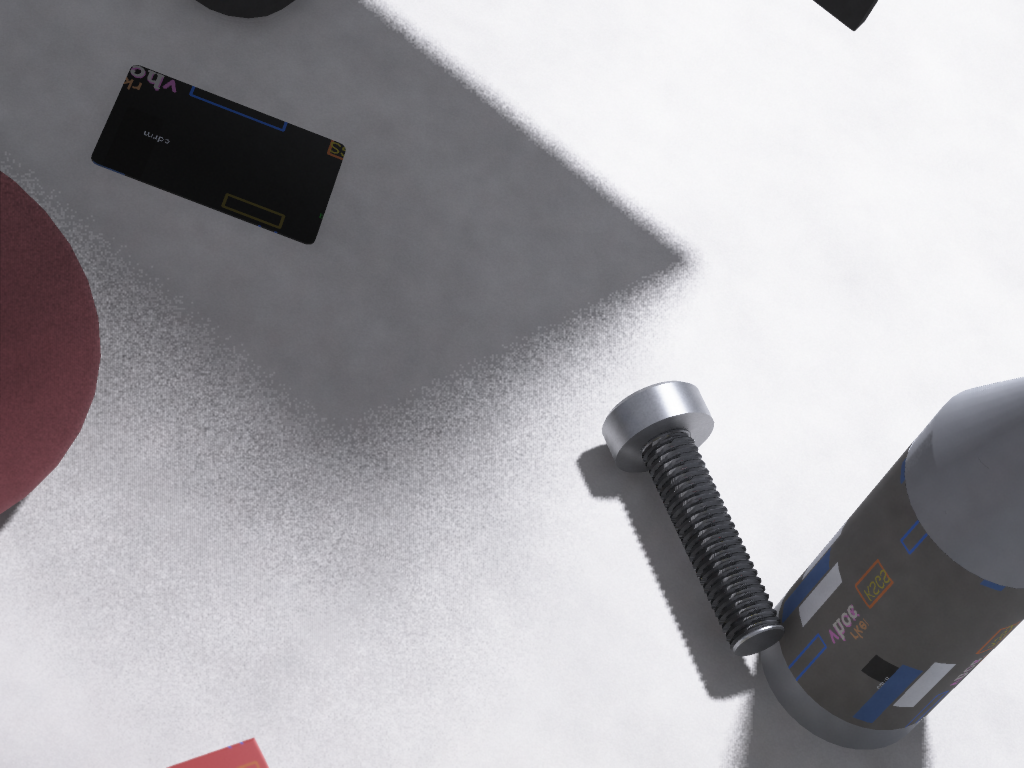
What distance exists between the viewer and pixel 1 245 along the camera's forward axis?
76.1 centimetres

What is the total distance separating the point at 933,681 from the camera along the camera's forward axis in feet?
2.43

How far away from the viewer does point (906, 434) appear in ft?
2.86

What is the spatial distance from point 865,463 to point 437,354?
170mm

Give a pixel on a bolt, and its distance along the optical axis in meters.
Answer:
(694, 504), 0.781 meters

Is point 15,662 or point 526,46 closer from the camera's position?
point 15,662

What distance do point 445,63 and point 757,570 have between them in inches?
9.70

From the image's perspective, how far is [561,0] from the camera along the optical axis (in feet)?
3.12

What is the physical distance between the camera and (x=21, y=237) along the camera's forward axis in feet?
2.50

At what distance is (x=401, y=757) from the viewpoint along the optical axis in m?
0.72

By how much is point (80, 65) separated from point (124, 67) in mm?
17

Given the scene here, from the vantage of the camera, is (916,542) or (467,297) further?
(467,297)

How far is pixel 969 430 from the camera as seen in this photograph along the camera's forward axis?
68.3cm

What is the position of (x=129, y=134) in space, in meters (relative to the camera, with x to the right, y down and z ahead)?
(-0.140, -0.091, 0.828)

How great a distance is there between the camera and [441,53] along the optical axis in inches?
35.76

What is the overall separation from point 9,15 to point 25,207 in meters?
0.11

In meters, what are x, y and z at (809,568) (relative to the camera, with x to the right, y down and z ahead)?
(0.101, 0.063, 0.768)

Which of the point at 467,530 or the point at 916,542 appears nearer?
the point at 916,542
